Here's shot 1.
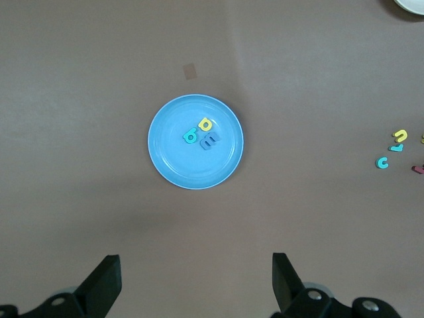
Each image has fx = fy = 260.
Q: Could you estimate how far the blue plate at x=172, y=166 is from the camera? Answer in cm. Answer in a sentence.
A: The camera is separated from the blue plate at x=172, y=166 by 55.6 cm.
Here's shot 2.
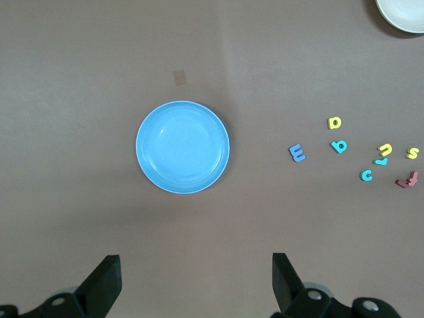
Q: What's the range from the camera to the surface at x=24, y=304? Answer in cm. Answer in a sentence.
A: In camera coordinates, the surface at x=24, y=304 has a depth of 63.1 cm.
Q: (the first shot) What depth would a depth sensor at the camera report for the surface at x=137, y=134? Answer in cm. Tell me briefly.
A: The depth at the surface at x=137, y=134 is 55.1 cm.
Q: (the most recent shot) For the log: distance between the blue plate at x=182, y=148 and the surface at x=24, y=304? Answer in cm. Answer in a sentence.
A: The real-world distance between the blue plate at x=182, y=148 and the surface at x=24, y=304 is approximately 55.9 cm.
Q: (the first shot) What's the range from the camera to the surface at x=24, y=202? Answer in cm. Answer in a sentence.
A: The picture puts the surface at x=24, y=202 at a depth of 57.3 cm.
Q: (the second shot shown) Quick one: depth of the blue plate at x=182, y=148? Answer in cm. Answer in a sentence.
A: The z-distance from the camera to the blue plate at x=182, y=148 is 56.1 cm.
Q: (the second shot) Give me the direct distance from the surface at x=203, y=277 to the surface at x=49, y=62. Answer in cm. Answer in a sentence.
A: From the surface at x=203, y=277 to the surface at x=49, y=62 it is 58.9 cm.
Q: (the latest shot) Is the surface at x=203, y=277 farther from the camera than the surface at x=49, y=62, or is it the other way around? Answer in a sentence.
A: Of the surface at x=203, y=277 and the surface at x=49, y=62, the more remote from the camera is the surface at x=203, y=277.
